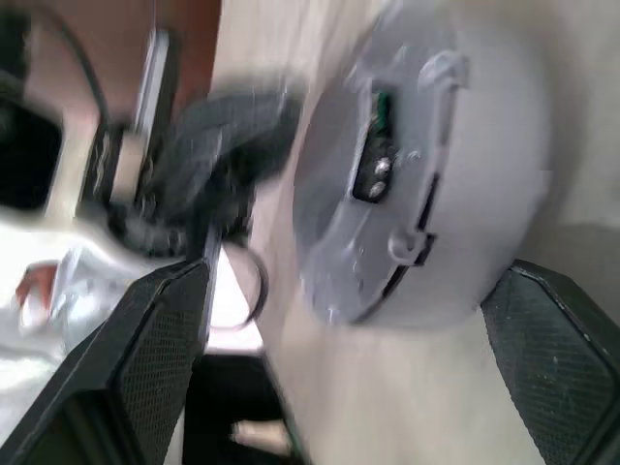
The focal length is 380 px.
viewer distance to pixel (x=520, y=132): 2.9 inches
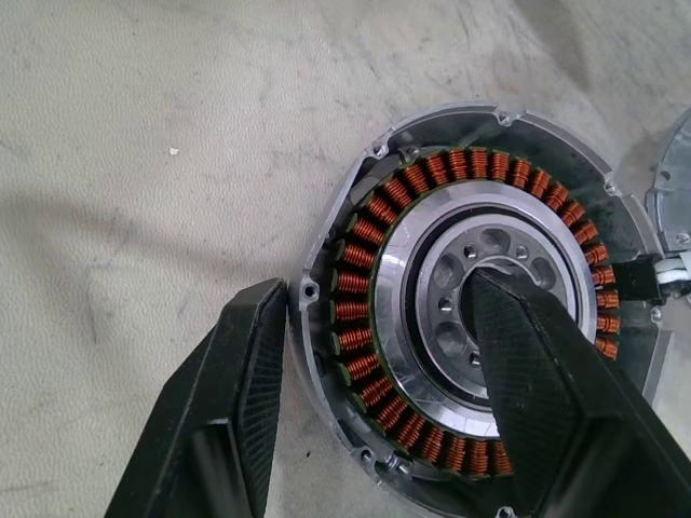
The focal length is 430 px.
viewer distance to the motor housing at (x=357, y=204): 4.3 inches
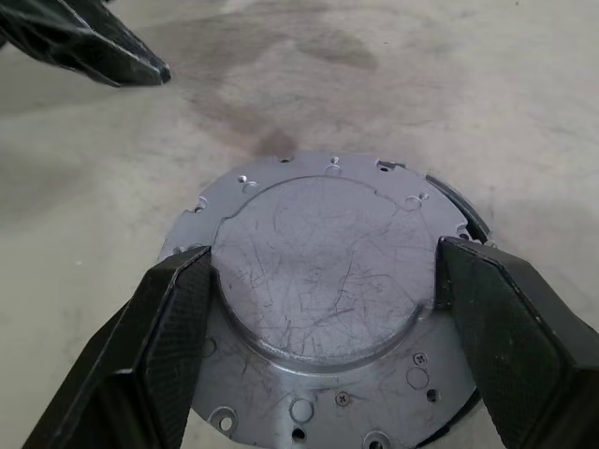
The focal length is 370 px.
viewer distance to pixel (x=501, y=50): 7.5 inches
